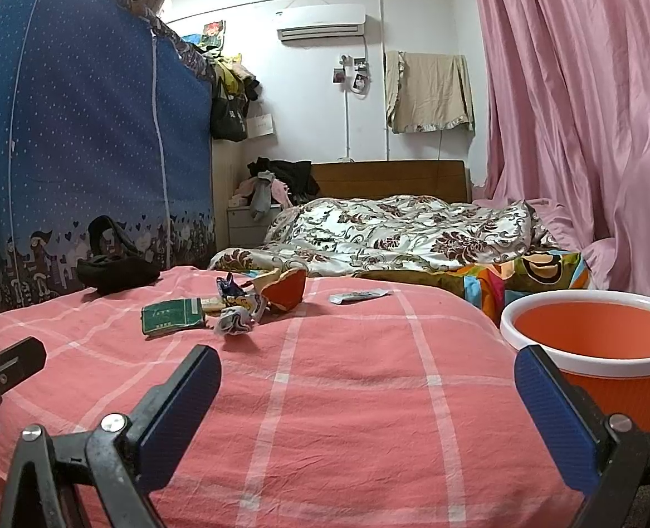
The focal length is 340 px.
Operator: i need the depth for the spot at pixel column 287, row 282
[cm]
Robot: 33.2 centimeters
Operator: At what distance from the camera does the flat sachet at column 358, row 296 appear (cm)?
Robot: 38.3 centimeters
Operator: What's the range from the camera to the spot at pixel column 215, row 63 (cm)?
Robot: 208.0 centimeters
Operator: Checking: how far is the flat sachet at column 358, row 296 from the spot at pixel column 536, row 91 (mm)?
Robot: 1470 millimeters
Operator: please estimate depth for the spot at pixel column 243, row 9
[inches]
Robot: 104.8 inches
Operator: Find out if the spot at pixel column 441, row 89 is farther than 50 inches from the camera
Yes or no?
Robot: yes
